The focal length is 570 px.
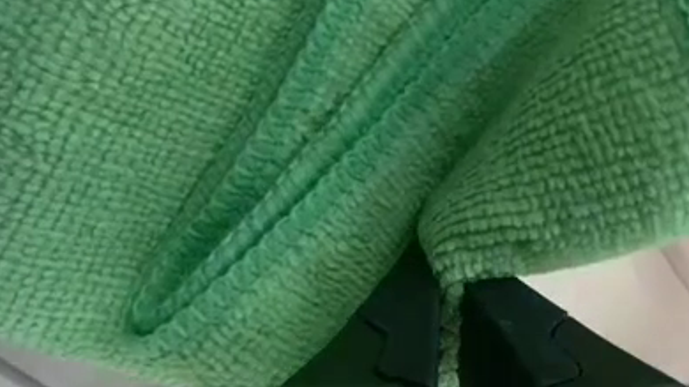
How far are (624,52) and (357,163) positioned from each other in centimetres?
4.5

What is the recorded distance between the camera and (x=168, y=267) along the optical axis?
9.7 cm

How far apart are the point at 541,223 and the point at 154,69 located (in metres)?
0.063

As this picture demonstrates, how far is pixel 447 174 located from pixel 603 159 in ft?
0.088

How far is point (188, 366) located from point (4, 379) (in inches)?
1.39

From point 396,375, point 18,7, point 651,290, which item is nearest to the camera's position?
point 396,375

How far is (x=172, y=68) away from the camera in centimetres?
9.0

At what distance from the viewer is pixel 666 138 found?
77 millimetres

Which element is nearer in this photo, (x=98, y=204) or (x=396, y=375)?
(x=396, y=375)

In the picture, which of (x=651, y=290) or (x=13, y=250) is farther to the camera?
(x=651, y=290)

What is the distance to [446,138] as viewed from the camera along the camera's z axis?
0.097 m

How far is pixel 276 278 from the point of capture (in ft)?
0.318

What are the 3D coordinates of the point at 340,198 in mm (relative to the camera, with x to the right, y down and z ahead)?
(0, 1, 97)

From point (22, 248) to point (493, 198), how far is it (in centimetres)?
7.1

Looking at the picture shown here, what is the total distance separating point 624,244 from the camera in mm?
82

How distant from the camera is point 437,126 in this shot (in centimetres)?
9.7

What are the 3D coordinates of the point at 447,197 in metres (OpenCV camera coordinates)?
(0.017, 0.001, 0.093)

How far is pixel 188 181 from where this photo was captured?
0.316ft

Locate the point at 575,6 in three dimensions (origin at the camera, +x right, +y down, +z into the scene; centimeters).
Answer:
(3.6, -2.9, 8.5)

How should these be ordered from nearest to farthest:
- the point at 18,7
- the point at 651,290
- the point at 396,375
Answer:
1. the point at 396,375
2. the point at 18,7
3. the point at 651,290

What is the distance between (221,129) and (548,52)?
54 millimetres

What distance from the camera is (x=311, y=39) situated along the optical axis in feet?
0.305
